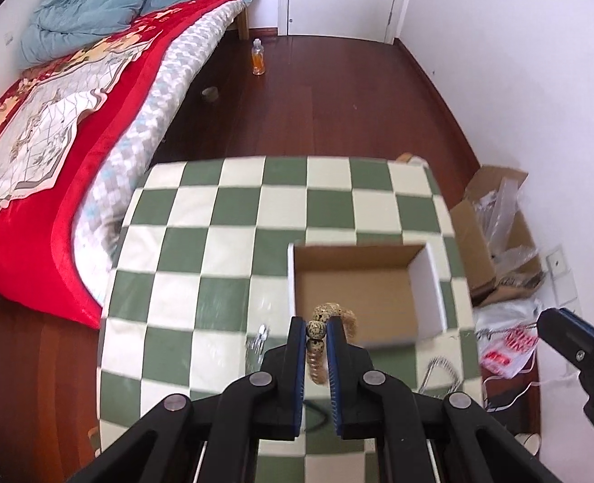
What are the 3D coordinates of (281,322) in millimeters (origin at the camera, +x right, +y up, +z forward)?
(-21, -108, 359)

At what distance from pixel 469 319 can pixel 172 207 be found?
52.0 cm

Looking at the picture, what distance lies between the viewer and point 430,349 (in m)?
0.338

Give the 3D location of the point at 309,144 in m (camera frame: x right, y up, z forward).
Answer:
(0.048, 0.417, 1.150)

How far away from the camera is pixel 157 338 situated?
1.119ft

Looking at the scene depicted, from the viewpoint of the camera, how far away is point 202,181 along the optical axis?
1.542ft

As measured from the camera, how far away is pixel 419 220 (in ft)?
1.441

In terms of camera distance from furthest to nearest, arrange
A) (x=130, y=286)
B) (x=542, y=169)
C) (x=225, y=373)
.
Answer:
(x=542, y=169) → (x=130, y=286) → (x=225, y=373)

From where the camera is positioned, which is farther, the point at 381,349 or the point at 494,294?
the point at 494,294

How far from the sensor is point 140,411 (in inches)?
11.35

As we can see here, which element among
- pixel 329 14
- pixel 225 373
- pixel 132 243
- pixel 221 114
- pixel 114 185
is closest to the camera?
pixel 225 373

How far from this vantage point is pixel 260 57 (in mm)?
1357

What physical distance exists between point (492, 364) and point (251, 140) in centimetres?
126.1

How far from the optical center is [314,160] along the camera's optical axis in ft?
1.624

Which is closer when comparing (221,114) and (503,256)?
(503,256)

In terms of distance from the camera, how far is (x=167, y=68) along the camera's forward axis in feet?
2.215

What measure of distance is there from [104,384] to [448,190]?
50.71 inches

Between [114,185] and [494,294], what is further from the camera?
[494,294]

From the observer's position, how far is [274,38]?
1.776 meters

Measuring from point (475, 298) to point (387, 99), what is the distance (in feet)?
3.817

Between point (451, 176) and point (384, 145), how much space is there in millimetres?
342

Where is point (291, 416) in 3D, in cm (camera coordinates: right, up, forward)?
(-0.2, -4.5, 6.2)

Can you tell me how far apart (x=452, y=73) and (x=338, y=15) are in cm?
111.8
